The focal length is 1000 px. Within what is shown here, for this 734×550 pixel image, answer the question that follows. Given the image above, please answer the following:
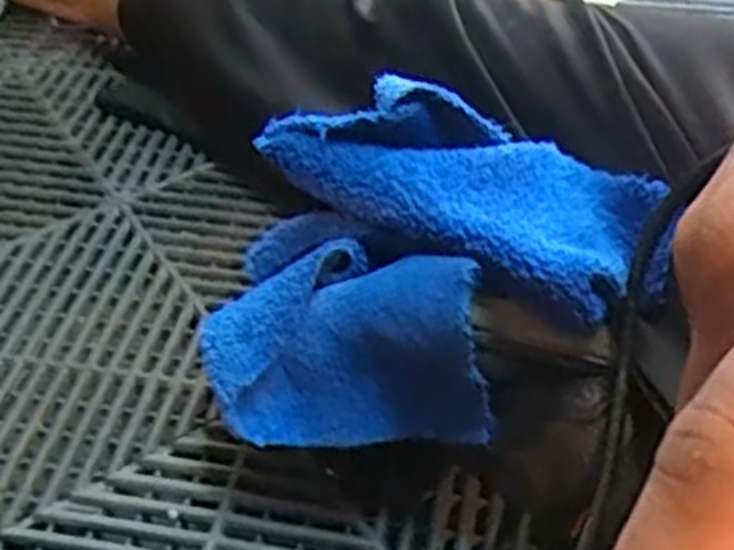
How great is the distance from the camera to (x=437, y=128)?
0.460m

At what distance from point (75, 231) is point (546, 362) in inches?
13.16

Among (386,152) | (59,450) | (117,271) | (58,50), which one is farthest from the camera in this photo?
(58,50)

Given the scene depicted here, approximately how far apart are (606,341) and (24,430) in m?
0.300

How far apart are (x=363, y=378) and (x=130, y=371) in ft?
0.550

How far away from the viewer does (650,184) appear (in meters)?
0.437

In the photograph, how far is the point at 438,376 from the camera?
1.396 ft

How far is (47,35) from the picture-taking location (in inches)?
31.03

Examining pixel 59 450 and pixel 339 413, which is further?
pixel 59 450

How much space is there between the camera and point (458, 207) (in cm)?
43.4

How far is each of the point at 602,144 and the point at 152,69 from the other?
376 mm

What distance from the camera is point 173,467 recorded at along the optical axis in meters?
0.500

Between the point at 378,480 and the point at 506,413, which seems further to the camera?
the point at 378,480

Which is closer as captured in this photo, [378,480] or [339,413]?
[339,413]

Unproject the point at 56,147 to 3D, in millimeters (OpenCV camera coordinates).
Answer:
(-214, -88, 691)

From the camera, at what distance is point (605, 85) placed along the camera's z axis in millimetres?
475

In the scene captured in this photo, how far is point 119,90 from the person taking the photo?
72.7 cm

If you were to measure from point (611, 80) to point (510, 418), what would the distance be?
16.7cm

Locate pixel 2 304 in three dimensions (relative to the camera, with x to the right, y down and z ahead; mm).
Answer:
(-215, 17, 589)

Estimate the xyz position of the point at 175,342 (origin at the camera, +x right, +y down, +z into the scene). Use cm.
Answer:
(-10.8, 3.8, 56.4)

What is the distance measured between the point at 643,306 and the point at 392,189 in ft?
0.393

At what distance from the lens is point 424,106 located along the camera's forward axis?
45.8 centimetres

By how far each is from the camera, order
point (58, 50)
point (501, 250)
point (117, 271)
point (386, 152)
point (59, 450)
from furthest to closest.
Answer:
point (58, 50) → point (117, 271) → point (59, 450) → point (386, 152) → point (501, 250)
